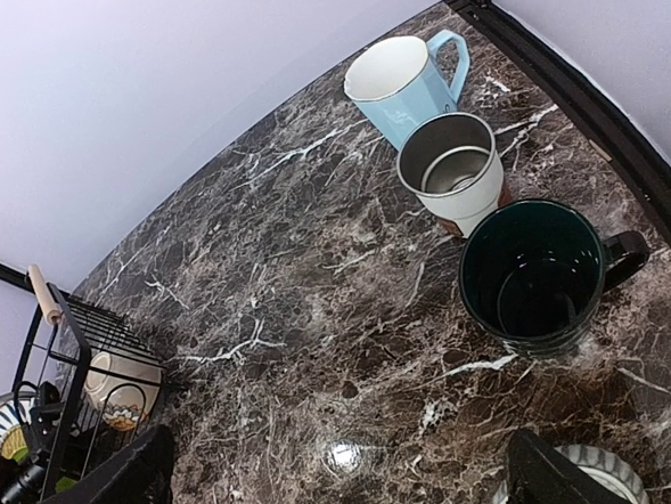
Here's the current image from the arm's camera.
Which way, right or left, would I slide the gripper in a photo edit to move it away from the dark mug at (x=538, y=268)? left
As the wrist camera sees it, which direction, left or right, takes the gripper away from contact with the dark mug at (x=538, y=268)? left
